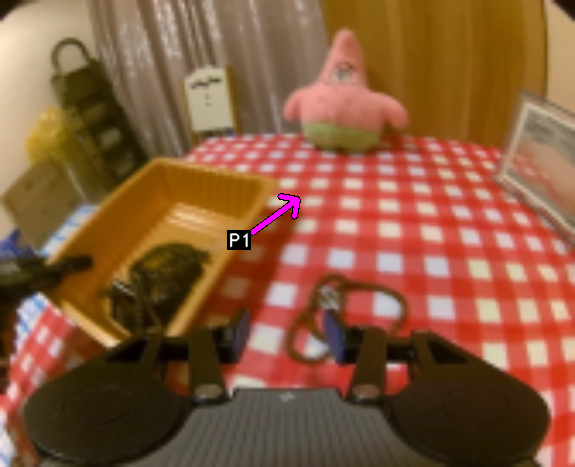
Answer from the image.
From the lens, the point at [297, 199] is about thirty-nine centimetres away.
